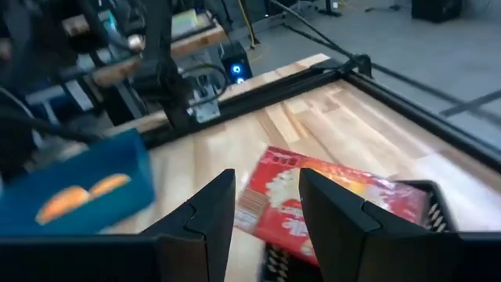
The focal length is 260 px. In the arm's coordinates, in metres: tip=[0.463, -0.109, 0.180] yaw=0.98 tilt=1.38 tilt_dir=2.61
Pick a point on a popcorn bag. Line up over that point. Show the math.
Popcorn bag: pixel (268, 215)
Where the gripper would land: below the image
Error right in the image ≈ -0.026 m
Error up in the image ≈ 0.081 m
Image right, in the arm's axes = (cos(yaw), sin(yaw)) = (cos(0.98), sin(0.98)) = (0.557, 0.830)
Image up, in the arm's axes = (-sin(yaw), cos(yaw)) = (-0.830, 0.557)
Move = error right × image right + error up × image up = -0.026 × (0.557, 0.830) + 0.081 × (-0.830, 0.557) = (-0.082, 0.024) m
New position = tip + move = (0.463, -0.109) + (-0.082, 0.024) = (0.381, -0.085) m
Length of the move = √((-0.082)² + 0.024²) = 0.085 m
Lined up before the move (within 0.02 m)? 0.085 ≥ 0.02, so no
